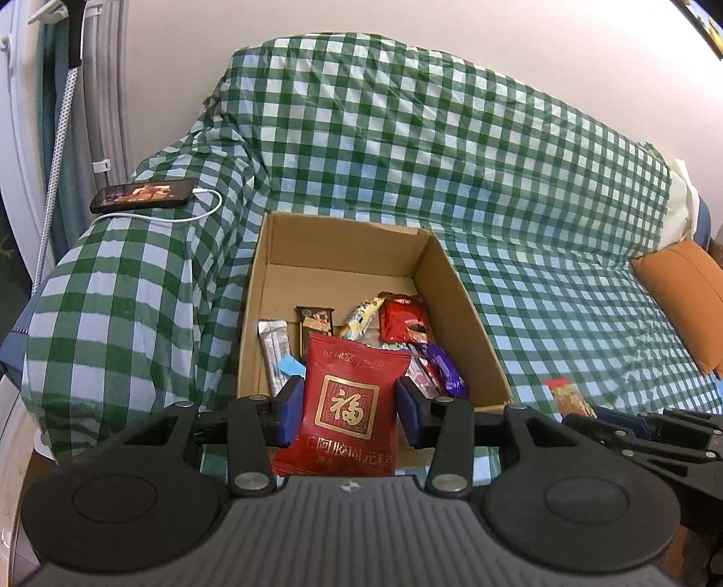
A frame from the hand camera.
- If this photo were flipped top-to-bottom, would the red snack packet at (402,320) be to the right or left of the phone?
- right
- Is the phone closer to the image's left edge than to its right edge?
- yes
